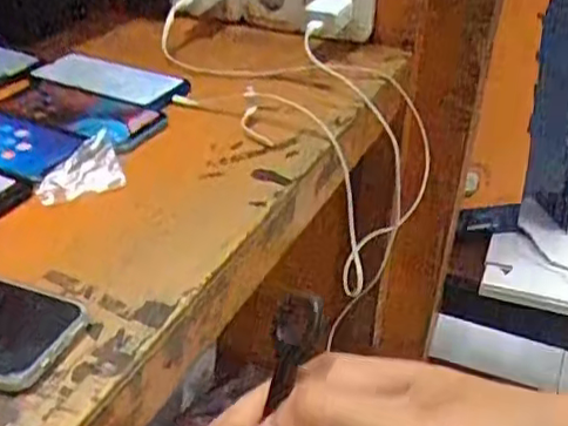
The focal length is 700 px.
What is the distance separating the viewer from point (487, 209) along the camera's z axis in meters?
1.054

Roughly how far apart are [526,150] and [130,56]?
22.52 inches

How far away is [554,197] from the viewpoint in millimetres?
1013

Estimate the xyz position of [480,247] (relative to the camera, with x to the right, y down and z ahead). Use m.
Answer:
(0.294, 0.052, 1.059)

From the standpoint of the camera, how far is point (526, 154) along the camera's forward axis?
1.050 m

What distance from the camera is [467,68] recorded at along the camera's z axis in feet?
2.657

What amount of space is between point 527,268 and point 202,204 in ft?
2.123

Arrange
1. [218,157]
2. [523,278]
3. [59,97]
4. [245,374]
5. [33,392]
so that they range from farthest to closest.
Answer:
[245,374] → [523,278] → [59,97] → [218,157] → [33,392]

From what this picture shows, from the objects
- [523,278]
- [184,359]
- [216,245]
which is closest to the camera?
[184,359]

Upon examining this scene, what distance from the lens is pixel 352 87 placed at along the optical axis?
0.711 meters

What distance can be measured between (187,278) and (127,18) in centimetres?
51.5

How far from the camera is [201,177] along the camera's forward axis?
576 mm

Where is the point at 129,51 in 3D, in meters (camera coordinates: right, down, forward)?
(-0.197, -0.204, 0.917)

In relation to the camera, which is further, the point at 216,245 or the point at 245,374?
the point at 245,374

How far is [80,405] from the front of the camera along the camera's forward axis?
14.69 inches

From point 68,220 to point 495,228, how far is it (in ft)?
2.369

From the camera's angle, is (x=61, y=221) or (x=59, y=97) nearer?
(x=61, y=221)

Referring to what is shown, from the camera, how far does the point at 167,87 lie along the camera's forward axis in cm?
70.7

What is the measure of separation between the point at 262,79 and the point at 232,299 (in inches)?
10.19

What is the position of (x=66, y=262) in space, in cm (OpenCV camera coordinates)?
(-15.3, 3.5, 48.9)

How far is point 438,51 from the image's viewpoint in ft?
2.596

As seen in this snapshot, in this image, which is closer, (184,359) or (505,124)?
(184,359)

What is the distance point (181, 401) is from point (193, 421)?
0.055 metres
